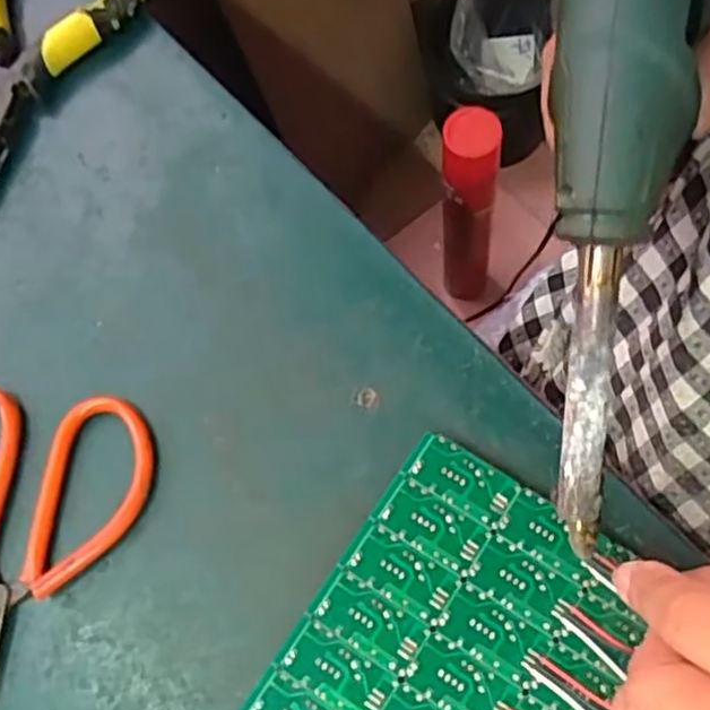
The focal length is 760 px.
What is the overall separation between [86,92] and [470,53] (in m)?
0.72

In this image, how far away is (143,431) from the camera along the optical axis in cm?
29.4

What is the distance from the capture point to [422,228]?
109.2 centimetres

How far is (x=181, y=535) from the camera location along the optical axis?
28.0 cm

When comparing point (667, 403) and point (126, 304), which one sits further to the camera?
point (126, 304)

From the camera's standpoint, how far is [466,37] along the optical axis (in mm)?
958

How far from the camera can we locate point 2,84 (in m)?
0.35

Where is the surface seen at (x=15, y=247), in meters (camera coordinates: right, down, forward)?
(-0.141, -0.044, 0.333)

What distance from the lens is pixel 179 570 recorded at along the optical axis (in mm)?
276

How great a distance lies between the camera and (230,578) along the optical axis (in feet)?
0.90

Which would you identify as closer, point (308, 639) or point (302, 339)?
point (308, 639)

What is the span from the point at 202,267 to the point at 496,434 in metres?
0.14

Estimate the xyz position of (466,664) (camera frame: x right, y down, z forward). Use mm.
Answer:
(37, 102, 241)

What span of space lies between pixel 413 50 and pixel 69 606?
92.3cm

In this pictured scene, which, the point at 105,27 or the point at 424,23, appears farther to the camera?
the point at 424,23

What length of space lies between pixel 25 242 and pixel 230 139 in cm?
9.6

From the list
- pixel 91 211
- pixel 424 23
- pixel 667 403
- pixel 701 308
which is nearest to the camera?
pixel 701 308

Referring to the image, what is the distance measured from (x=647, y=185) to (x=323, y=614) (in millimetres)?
168

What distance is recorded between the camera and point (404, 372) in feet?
0.97

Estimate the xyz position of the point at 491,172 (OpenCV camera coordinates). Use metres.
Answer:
(0.145, -0.190, 0.809)

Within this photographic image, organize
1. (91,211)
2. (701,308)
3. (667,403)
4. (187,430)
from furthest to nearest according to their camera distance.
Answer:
(91,211)
(187,430)
(667,403)
(701,308)

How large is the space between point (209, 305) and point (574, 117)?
0.16m

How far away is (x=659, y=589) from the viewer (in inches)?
8.07
